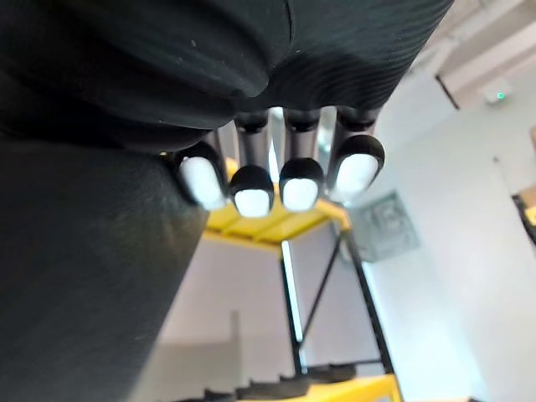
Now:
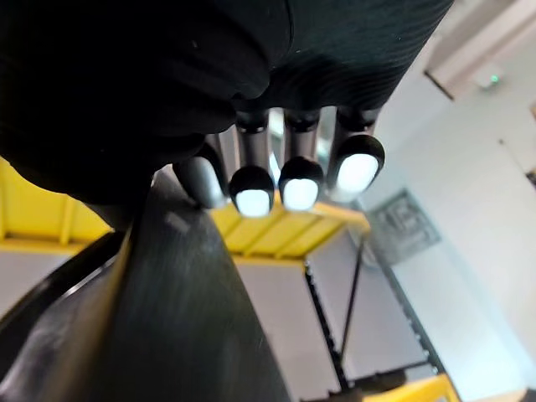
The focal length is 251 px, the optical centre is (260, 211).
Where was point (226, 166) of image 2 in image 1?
on the gripper
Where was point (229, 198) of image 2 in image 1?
on the gripper
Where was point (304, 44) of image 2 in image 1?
on the gripper
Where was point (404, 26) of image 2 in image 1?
on the gripper
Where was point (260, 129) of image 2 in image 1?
on the gripper
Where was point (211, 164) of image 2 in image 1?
on the gripper
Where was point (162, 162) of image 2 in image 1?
on the gripper
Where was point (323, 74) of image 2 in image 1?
on the gripper
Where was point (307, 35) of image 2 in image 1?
on the gripper
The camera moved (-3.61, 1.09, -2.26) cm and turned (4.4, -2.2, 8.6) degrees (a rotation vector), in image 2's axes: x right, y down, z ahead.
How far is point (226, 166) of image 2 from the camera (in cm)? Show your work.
Same point in image 1: it moves with the camera, so can't triangulate
Depth by eye ≈ 10.7 cm
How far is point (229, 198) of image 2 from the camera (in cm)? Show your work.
Same point in image 1: it moves with the camera, so can't triangulate
Depth by eye ≈ 11.7 cm
